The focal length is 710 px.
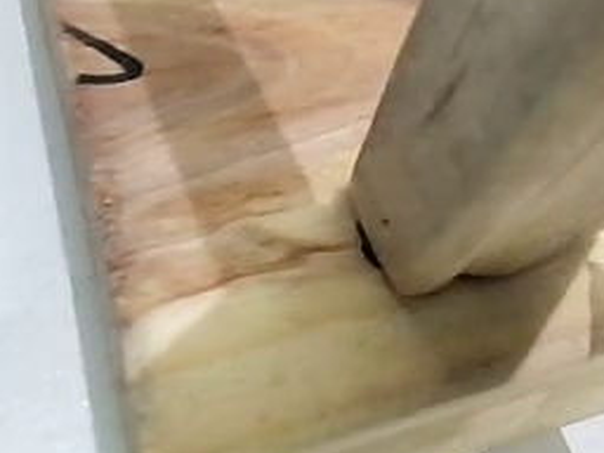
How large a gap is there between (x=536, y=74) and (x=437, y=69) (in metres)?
0.016

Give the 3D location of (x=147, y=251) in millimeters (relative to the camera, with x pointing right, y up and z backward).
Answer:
(-22, -3, -103)

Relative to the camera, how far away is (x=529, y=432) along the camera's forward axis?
0.116m

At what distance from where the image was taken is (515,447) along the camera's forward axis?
0.117 meters

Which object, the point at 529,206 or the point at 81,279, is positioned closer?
the point at 529,206

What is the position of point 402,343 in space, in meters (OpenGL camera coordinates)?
(0.014, -0.016, -0.100)

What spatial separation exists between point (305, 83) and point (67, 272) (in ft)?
0.177

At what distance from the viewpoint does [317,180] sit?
0.116 meters

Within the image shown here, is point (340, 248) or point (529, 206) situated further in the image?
point (340, 248)

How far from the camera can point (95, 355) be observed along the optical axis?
11.6 cm

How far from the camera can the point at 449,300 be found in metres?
0.105

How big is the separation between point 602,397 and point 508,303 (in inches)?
1.02

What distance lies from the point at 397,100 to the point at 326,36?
0.061m

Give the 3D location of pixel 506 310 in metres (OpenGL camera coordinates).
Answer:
(0.030, -0.012, -0.106)

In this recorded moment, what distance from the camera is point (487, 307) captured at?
105 mm

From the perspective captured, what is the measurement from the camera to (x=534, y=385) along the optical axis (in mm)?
101

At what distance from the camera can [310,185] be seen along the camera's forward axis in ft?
0.379

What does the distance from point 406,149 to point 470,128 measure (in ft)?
0.048

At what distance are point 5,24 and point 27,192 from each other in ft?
0.161

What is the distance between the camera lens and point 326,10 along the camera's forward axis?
0.148 m
